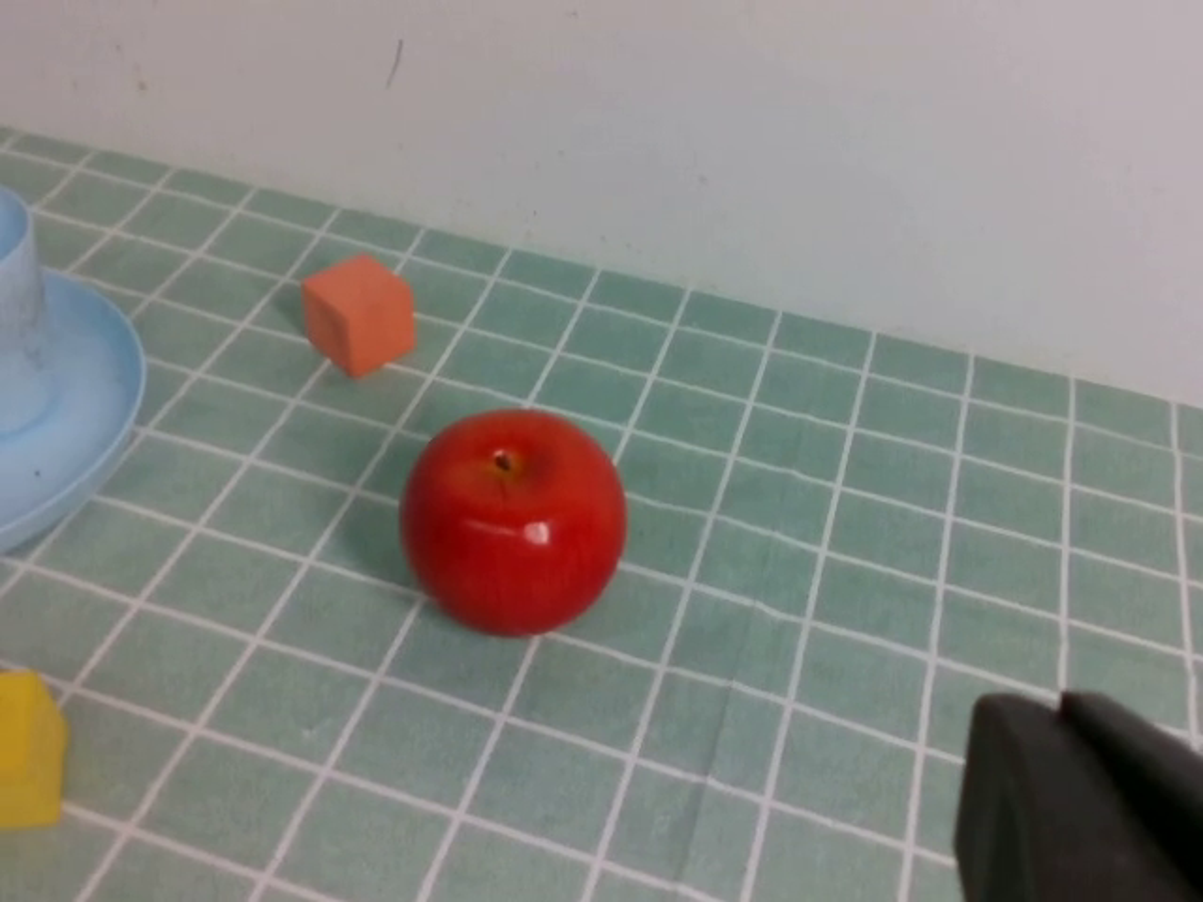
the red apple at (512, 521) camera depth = 0.376 m
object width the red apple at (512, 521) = 0.079 m
